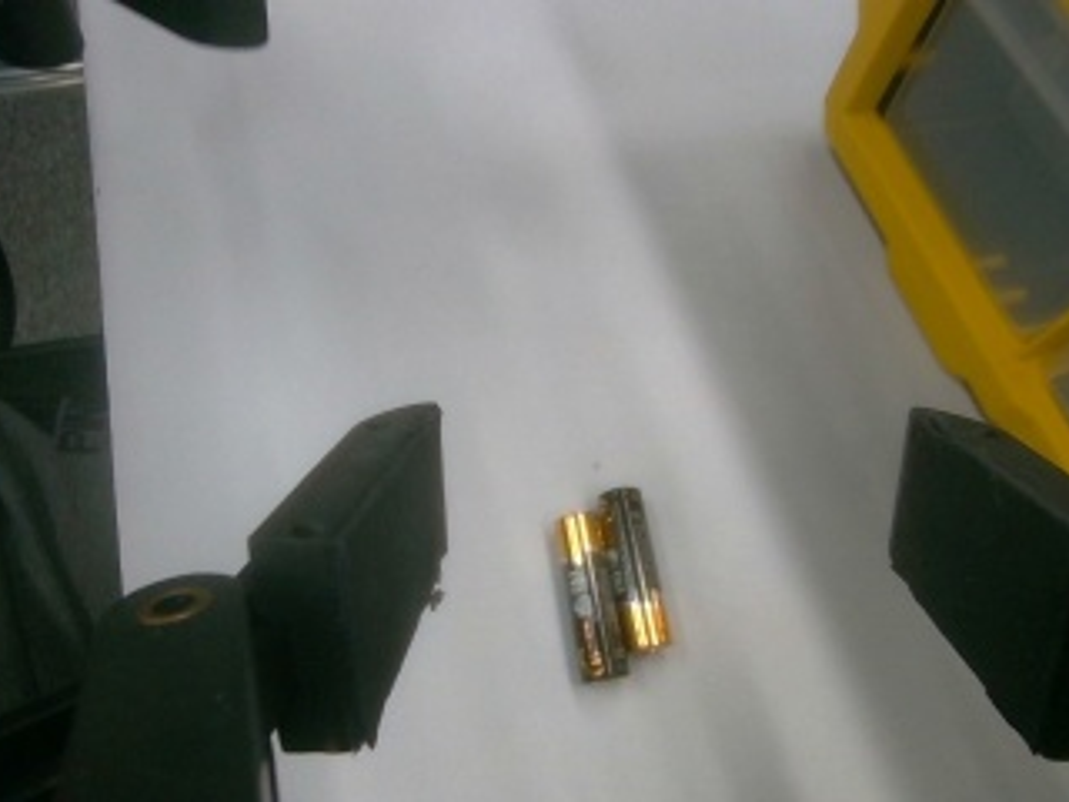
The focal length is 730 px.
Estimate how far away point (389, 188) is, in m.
0.275
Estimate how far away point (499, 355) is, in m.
0.250
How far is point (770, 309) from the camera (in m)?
0.275
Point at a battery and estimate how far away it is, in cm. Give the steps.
Pixel: (586, 556)
Edge pixels: (580, 512), (605, 677)
Apparent size = √((605 - 580)² + (677 - 512)²) = 167 px
Real size ≈ 4.7 cm
Distance = focal length × real size / apparent size = 730 × 4.7 / 167 = 20.5 cm
